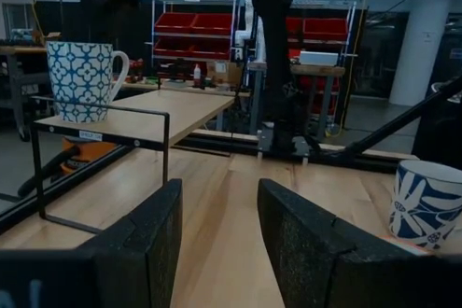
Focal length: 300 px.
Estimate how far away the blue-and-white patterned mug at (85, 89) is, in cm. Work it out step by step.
Real size ≈ 10.2 cm
Opposite edges: (84, 121), (88, 43)
Size in the image = √((88 − 84)² + (121 − 43)²) = 78 px
Distance from the camera = focal length × real size ÷ size in the image = 300 × 10.2 ÷ 78 = 39.2 cm
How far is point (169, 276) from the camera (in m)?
0.081
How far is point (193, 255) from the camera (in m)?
0.385
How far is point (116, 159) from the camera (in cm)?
68.9
